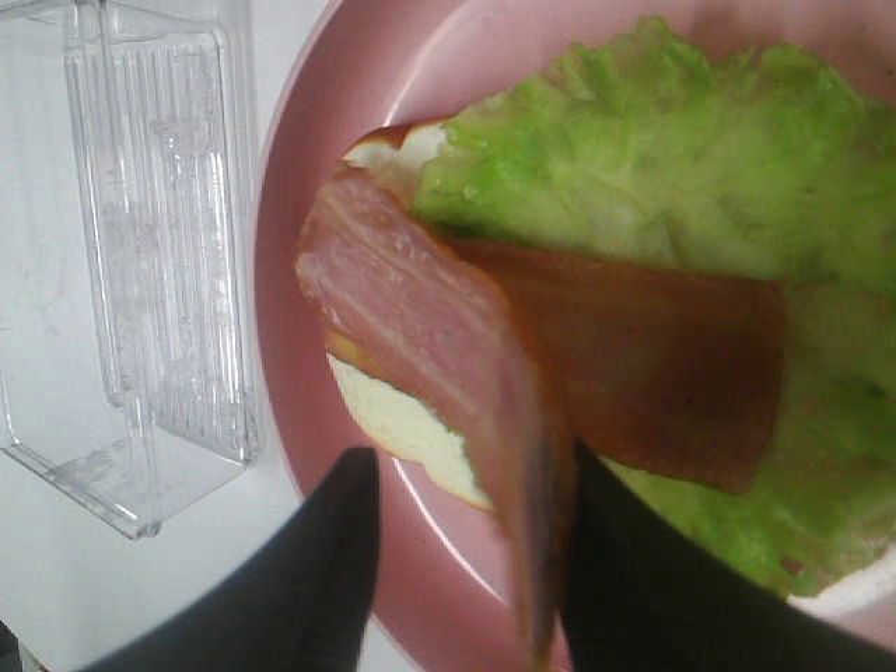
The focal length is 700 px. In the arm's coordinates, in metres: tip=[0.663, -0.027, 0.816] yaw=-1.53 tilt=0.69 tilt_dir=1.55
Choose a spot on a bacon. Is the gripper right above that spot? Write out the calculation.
Bacon: pixel (415, 315)
Where the gripper would land: (567, 408)
Error right in the image ≈ -0.035 m
Error up in the image ≈ 0.015 m
Image right, in the arm's axes = (cos(yaw), sin(yaw)) = (cos(-1.53), sin(-1.53)) = (0.041, -0.999)
Image up, in the arm's axes = (-sin(yaw), cos(yaw)) = (0.999, 0.041)
Move = error right * image right + error up * image up = -0.035 * (0.041, -0.999) + 0.015 * (0.999, 0.041) = (0.014, 0.036) m
New position = tip + move = (0.663, -0.027) + (0.014, 0.036) = (0.677, 0.009) m
Distance to move = sqrt(0.014^2 + 0.036^2) = 0.039 m
Lined up (within 0.02 m)? 0.039 >= 0.02, so no
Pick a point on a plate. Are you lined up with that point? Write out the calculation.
Plate: pixel (384, 62)
Where the gripper would land: (567, 408)
Error right in the image ≈ -0.069 m
Error up in the image ≈ 0.071 m
Image right, in the arm's axes = (cos(yaw), sin(yaw)) = (cos(-1.53), sin(-1.53)) = (0.041, -0.999)
Image up, in the arm's axes = (-sin(yaw), cos(yaw)) = (0.999, 0.041)
Move = error right * image right + error up * image up = -0.069 * (0.041, -0.999) + 0.071 * (0.999, 0.041) = (0.068, 0.072) m
New position = tip + move = (0.663, -0.027) + (0.068, 0.072) = (0.731, 0.045) m
Distance to move = sqrt(0.068^2 + 0.072^2) = 0.099 m
Lined up (within 0.02 m)? 0.099 >= 0.02, so no
